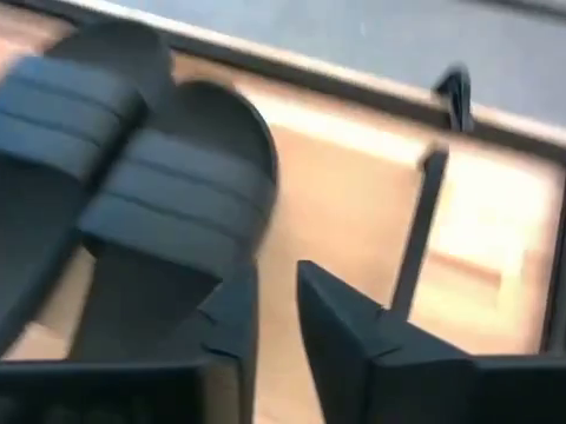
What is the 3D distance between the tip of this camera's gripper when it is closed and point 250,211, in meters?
0.133

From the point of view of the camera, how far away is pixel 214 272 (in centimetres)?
22.8

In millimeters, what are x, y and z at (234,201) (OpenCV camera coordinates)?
(-31, -6, 237)

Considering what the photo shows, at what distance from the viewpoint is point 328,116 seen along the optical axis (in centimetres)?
44.3

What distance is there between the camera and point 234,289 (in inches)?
3.22

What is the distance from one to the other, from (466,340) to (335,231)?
0.170m

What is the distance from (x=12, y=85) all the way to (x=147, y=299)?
18.0 centimetres

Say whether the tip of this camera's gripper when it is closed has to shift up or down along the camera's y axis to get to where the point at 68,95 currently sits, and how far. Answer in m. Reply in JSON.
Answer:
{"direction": "up", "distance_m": 0.098}

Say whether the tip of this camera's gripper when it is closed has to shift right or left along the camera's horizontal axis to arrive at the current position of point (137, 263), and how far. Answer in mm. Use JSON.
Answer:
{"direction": "left", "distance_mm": 91}

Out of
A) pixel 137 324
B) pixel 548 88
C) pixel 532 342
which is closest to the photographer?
pixel 137 324

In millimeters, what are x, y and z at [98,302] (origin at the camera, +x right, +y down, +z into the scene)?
(-112, 55, 224)

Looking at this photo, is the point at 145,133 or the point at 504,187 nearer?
the point at 145,133

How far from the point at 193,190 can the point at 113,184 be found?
5.2 centimetres

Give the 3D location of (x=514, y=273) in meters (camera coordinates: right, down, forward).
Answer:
(0.241, 0.065, 0.420)

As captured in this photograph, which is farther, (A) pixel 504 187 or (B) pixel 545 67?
(B) pixel 545 67

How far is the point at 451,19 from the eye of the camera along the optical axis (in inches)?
56.75

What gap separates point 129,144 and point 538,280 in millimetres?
421

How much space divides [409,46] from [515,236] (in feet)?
3.814

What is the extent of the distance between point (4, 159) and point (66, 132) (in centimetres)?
4.8

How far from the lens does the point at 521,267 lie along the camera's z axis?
1.383 ft

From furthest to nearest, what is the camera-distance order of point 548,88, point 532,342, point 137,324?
point 548,88
point 532,342
point 137,324

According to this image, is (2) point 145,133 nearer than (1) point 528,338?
Yes

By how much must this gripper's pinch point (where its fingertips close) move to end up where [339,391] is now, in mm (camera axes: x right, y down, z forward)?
(10, 16, -34)

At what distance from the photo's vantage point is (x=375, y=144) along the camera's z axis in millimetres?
439

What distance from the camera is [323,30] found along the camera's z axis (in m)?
1.392

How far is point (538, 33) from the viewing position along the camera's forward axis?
4.736 feet

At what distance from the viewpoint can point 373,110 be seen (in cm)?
44.8
